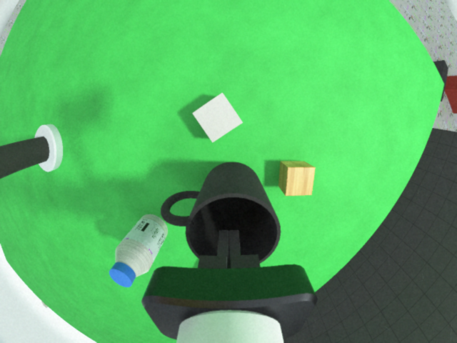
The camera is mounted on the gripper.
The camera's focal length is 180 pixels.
Quick one: the bottle @ (138, 250) or the mug @ (228, 212), which is farther out from the camera? Answer: mug
How far off is point (151, 137) from whoever took this picture, in centimetres? Answer: 23.0
Going by depth from the camera, is point (324, 177) the nearer one relative to the cube @ (295, 178)? Answer: no
Depth of point (146, 342) from the viewer, in centimetres? Answer: 41.8
What is the distance between the camera and point (170, 149), in centimetres? Answer: 23.5
